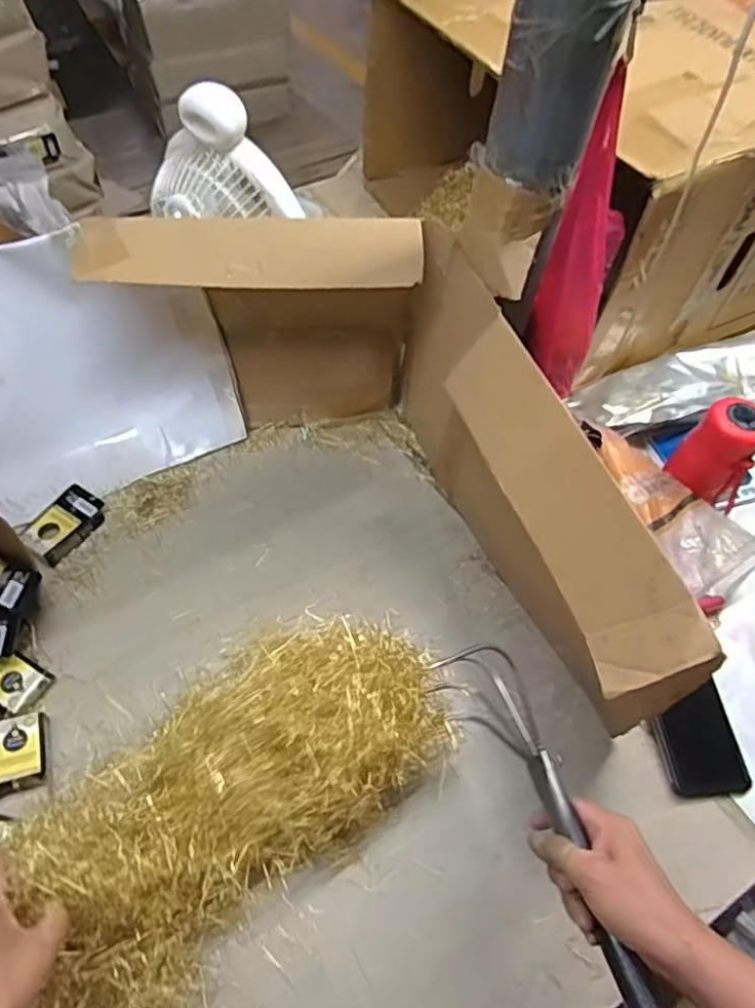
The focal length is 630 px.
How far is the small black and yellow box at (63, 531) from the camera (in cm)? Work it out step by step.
Opposite edges: (35, 552), (97, 497)
True size ~ 10.0 cm
Apparent size = sqrt((97 - 35)**2 + (552 - 497)**2) = 83 px
Depth = focal length * true size / apparent size = 630 * 10.0 / 83 = 75.9 cm
